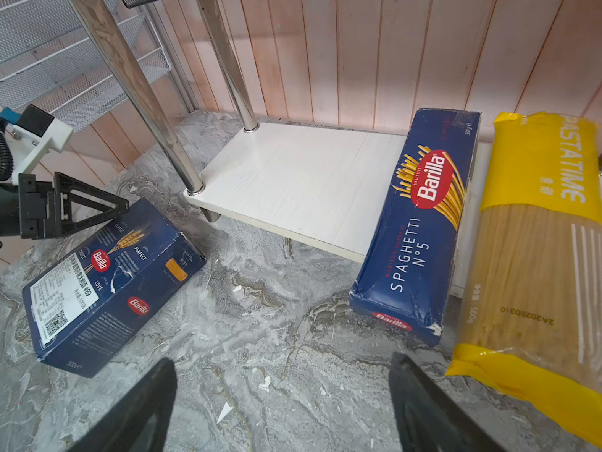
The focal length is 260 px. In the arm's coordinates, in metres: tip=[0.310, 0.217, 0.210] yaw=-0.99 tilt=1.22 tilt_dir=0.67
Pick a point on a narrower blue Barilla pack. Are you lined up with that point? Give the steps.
Narrower blue Barilla pack: pixel (399, 292)
Where the gripper would land if it went straight down: (334, 438)
Gap right in the image ≈ 0.069 m
Gap up in the image ≈ 0.073 m
Image right, in the arm's axes = (cos(yaw), sin(yaw)) = (cos(-0.99), sin(-0.99)) = (0.549, -0.836)
Image up, in the arm's axes = (-sin(yaw), cos(yaw)) = (0.836, 0.549)
Move = gap right × image right + gap up × image up = 0.069 × (0.549, -0.836) + 0.073 × (0.836, 0.549) = (0.099, -0.018) m
Target = tip + move = (0.310, 0.217) + (0.099, -0.018) = (0.409, 0.199) m
Distance to move = √(0.099² + (-0.018)²) = 0.101 m
Lined up (within 0.02 m)? 0.101 ≥ 0.02, so no
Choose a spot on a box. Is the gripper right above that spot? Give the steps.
Box: pixel (94, 298)
Where the gripper would land if it went straight down: (334, 438)
Gap right in the image ≈ -0.263 m
Gap up in the image ≈ 0.122 m
Image right, in the arm's axes = (cos(yaw), sin(yaw)) = (cos(-0.99), sin(-0.99)) = (0.549, -0.836)
Image up, in the arm's axes = (-sin(yaw), cos(yaw)) = (0.836, 0.549)
Move = gap right × image right + gap up × image up = -0.263 × (0.549, -0.836) + 0.122 × (0.836, 0.549) = (-0.042, 0.287) m
Target = tip + move = (0.310, 0.217) + (-0.042, 0.287) = (0.268, 0.504) m
Distance to move = √((-0.042)² + 0.287²) = 0.290 m
Lined up (within 0.02 m)? 0.290 ≥ 0.02, so no
